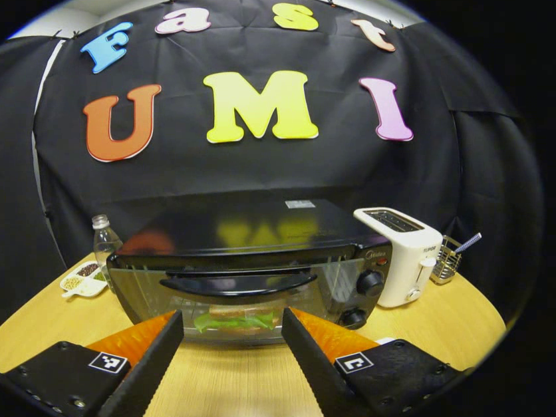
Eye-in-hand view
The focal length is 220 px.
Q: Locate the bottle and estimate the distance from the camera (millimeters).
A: (104, 240), 249 mm
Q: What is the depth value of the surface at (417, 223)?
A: 338 mm.
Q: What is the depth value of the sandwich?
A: 215 mm.
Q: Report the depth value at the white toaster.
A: 275 mm.
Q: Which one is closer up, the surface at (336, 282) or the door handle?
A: The door handle.
